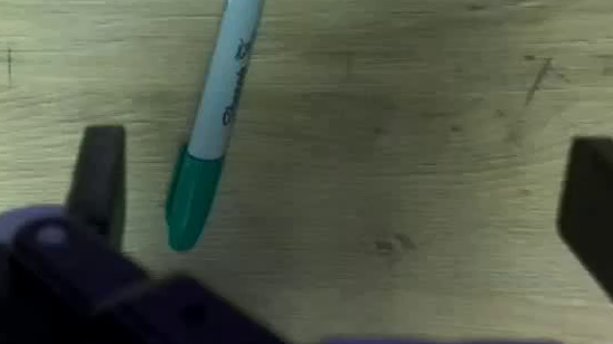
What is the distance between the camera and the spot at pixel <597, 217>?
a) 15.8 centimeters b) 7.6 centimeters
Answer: a) 15.8 centimeters
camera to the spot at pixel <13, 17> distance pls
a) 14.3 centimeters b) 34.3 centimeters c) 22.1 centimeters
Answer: b) 34.3 centimeters
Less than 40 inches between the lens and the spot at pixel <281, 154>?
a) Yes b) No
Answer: a) Yes
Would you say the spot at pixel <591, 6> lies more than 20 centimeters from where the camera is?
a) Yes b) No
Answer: a) Yes
